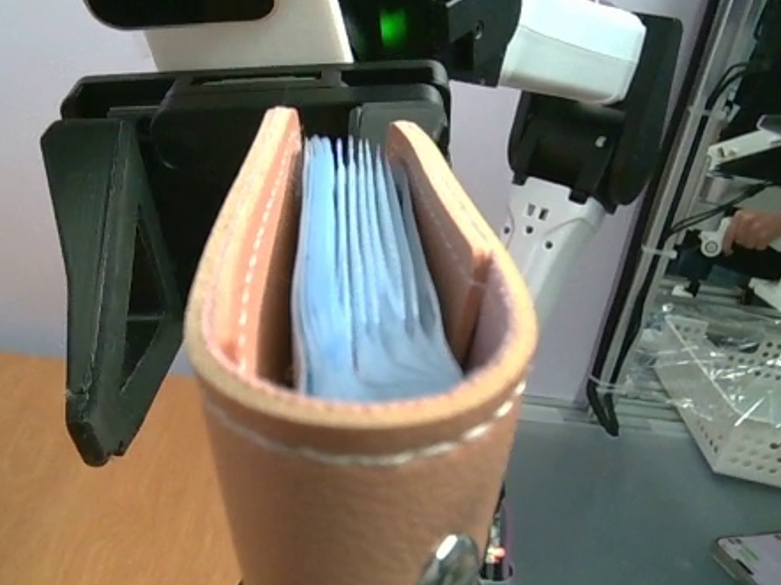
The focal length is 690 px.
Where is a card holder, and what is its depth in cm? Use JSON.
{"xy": [345, 493], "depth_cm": 4.0}
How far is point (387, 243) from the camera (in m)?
0.067
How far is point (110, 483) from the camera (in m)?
0.633
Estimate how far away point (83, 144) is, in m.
0.157
